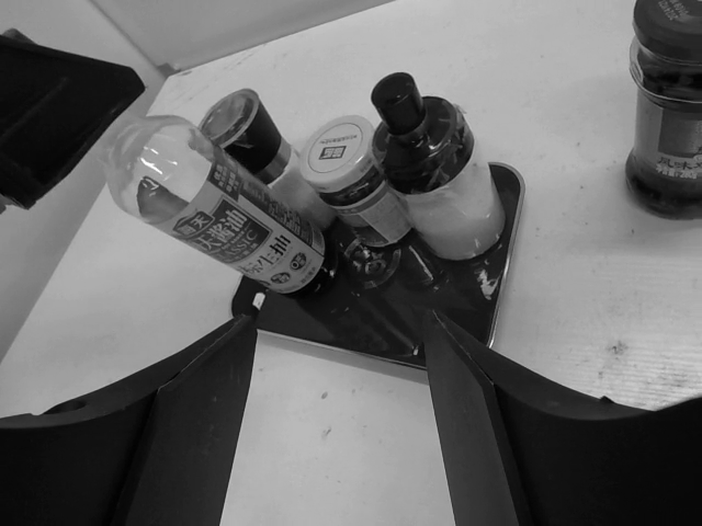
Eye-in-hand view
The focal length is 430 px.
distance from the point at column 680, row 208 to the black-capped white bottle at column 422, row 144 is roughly 6 inches
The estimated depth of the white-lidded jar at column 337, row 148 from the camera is 12 inches.
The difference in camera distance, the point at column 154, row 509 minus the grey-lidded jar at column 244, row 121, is -9 inches.
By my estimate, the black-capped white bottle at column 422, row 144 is 9 inches from the camera.
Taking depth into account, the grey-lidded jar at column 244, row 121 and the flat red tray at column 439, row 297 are 7 inches apart.
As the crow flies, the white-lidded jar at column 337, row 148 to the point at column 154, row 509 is 10 inches.
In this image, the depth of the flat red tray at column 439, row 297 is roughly 13 inches.
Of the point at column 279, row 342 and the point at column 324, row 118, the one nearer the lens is the point at column 279, row 342.
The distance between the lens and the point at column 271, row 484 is 12 inches.
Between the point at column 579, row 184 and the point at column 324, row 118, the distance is 11 inches.
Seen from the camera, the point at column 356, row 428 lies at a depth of 12 inches.
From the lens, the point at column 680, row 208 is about 10 inches away.
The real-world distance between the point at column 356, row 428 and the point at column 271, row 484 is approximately 3 inches.
